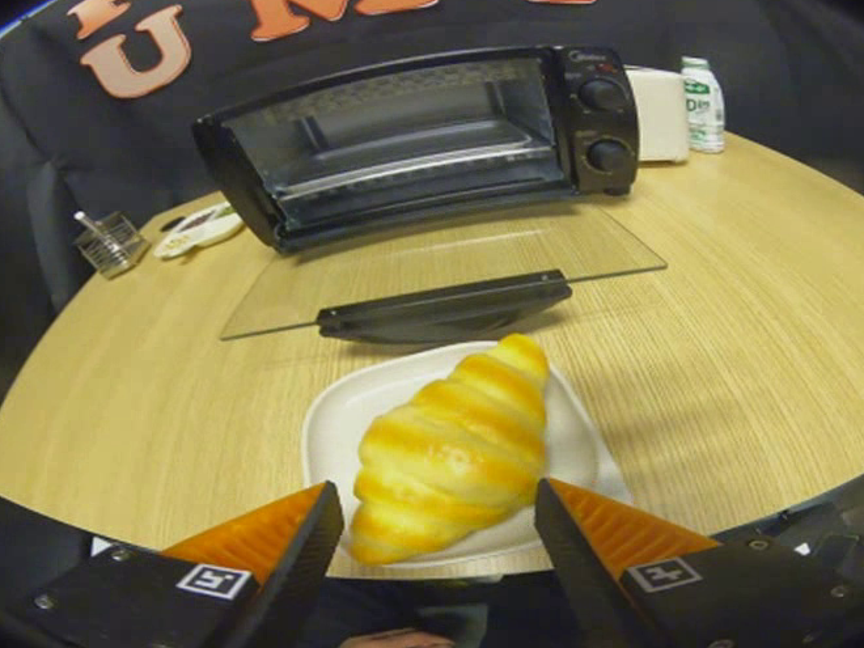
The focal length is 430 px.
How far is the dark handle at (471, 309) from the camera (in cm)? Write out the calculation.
Actual size ≈ 14.8 cm
Endpoints: (322, 336), (571, 292)
Apparent size = √((571 − 322)² + (336 − 292)²) = 253 px
Depth = focal length × actual size ÷ apparent size = 430 × 14.8 ÷ 253 = 25.2 cm
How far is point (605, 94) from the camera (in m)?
0.264
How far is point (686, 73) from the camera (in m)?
0.357
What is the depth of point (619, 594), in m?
0.071
